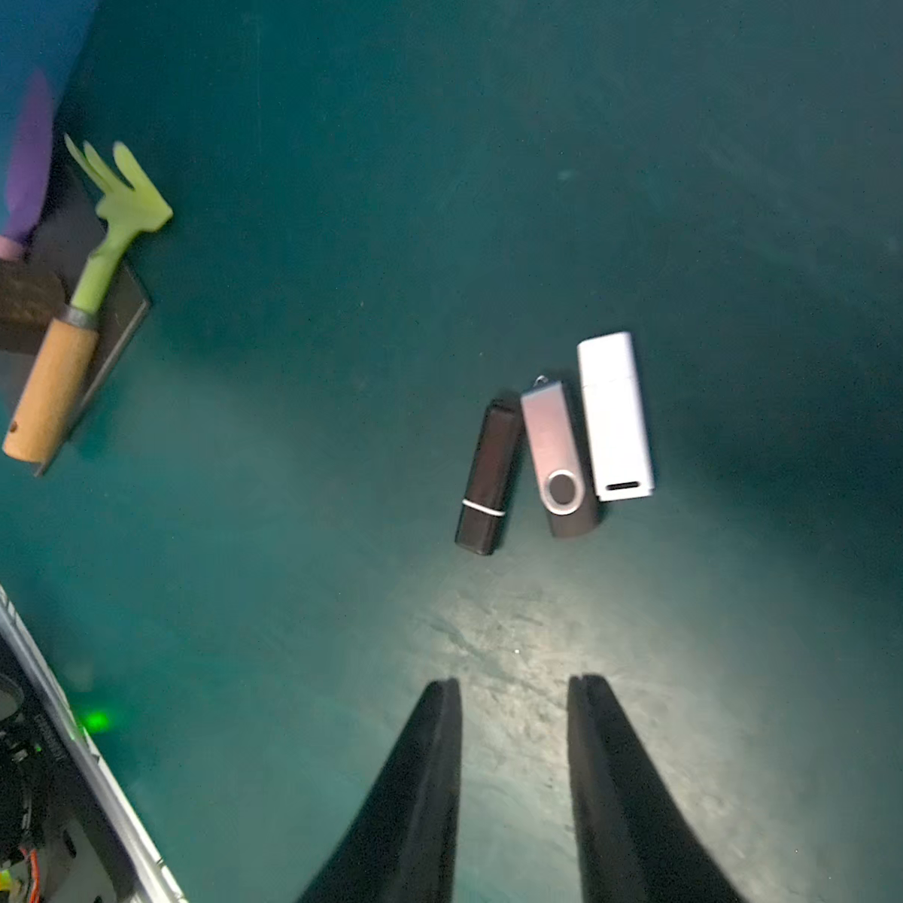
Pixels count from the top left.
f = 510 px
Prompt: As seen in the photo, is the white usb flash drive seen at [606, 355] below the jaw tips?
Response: no

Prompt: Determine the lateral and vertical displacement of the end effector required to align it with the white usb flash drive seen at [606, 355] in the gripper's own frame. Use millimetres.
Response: right by 38 / up by 28

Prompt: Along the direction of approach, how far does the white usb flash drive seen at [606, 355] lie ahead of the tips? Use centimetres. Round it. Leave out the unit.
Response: 12

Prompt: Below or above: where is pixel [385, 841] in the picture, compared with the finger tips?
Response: below

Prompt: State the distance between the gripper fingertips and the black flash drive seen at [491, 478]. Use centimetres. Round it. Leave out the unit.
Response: 11

